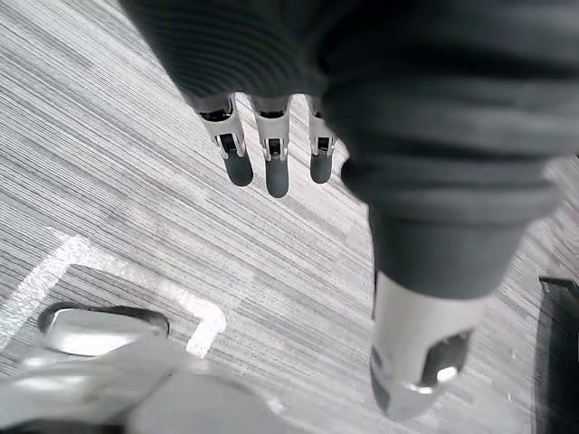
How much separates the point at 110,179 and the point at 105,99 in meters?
0.149

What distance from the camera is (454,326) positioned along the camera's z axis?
6.9 cm

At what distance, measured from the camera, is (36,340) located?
14.59 inches

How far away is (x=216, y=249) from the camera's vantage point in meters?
0.531

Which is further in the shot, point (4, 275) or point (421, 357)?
point (4, 275)

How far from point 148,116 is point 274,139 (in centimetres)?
48.5

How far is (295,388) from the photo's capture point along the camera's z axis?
0.570 m

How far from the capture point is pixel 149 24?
63mm

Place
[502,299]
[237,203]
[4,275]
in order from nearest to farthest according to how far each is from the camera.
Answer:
[4,275]
[237,203]
[502,299]

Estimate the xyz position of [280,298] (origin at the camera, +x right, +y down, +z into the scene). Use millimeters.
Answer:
(-35, 158, 579)

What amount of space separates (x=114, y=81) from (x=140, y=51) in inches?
3.25

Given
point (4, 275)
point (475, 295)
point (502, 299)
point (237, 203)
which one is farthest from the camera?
point (502, 299)

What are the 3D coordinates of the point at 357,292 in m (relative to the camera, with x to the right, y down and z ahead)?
(0.151, 0.167, 0.668)

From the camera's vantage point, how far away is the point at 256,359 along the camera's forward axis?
539 millimetres

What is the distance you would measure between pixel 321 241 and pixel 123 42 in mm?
563

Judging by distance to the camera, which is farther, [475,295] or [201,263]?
[201,263]

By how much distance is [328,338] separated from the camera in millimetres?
619

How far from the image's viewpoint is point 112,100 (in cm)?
49.5

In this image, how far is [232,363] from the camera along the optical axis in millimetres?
513

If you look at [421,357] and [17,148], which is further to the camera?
[17,148]

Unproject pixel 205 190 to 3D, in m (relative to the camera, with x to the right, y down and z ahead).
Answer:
(-0.179, -0.068, 0.537)

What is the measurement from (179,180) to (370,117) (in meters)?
0.525
